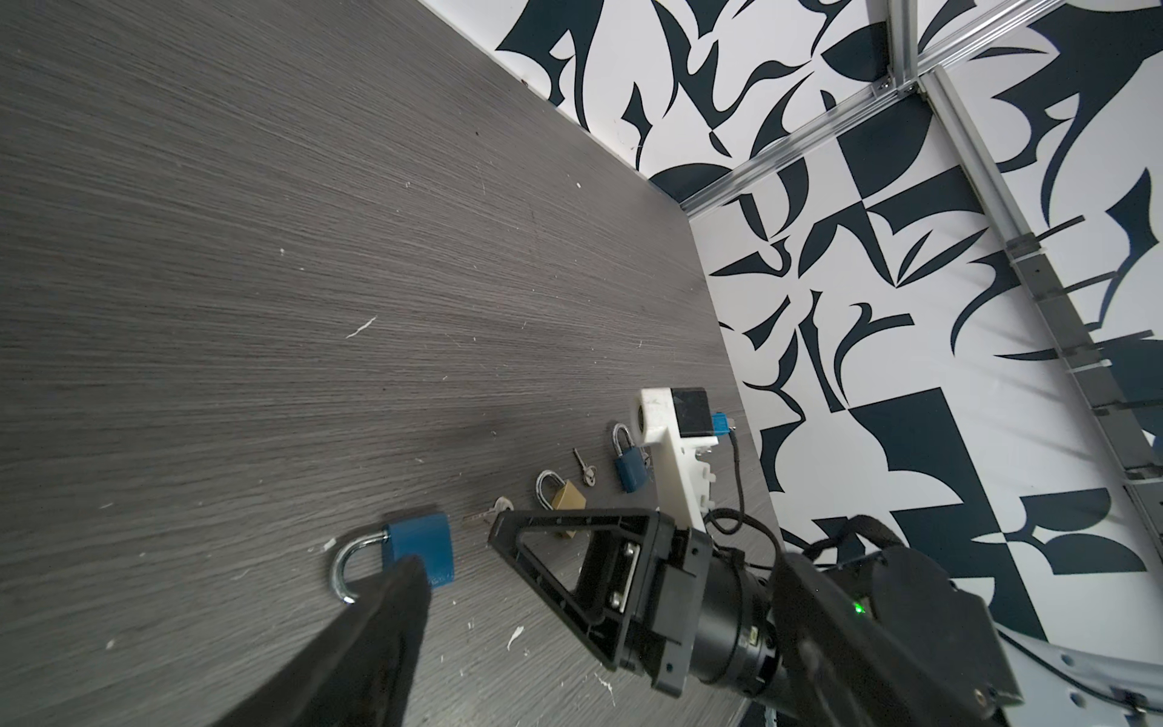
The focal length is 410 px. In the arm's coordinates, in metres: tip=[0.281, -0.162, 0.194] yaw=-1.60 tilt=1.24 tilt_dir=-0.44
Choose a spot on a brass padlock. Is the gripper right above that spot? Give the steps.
Brass padlock: pixel (571, 491)
Spot straight below the gripper: (305, 613)
Offset right in the picture ≈ 0.169 m
Offset up in the picture ≈ 0.086 m
Picture right, in the arm's axes = (cos(yaw), sin(yaw)) = (cos(-1.60), sin(-1.60)) = (-0.029, -1.000)
Picture up, in the arm's axes = (-sin(yaw), cos(yaw)) = (1.000, -0.029)
Move = offset right × picture right + offset up × picture up = 0.169 × (-0.029, -1.000) + 0.086 × (1.000, -0.029) = (0.081, -0.171) m
New position = tip + move = (0.281, -0.162) + (0.081, -0.171) = (0.362, -0.333) m
Distance to move = √(0.081² + (-0.171)²) = 0.189 m
Lined up (within 0.02 m)? 0.189 ≥ 0.02, so no
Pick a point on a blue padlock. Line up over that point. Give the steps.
Blue padlock: pixel (632, 460)
Spot straight below the gripper: (305, 613)
Offset right in the picture ≈ 0.252 m
Offset up in the picture ≈ 0.130 m
Picture right, in the arm's axes = (cos(yaw), sin(yaw)) = (cos(-1.60), sin(-1.60)) = (-0.029, -1.000)
Picture up, in the arm's axes = (-sin(yaw), cos(yaw)) = (1.000, -0.029)
Move = offset right × picture right + offset up × picture up = 0.252 × (-0.029, -1.000) + 0.130 × (1.000, -0.029) = (0.123, -0.256) m
New position = tip + move = (0.281, -0.162) + (0.123, -0.256) = (0.404, -0.418) m
Distance to move = √(0.123² + (-0.256)²) = 0.284 m
Lined up already (within 0.02 m)? 0.284 ≥ 0.02, so no
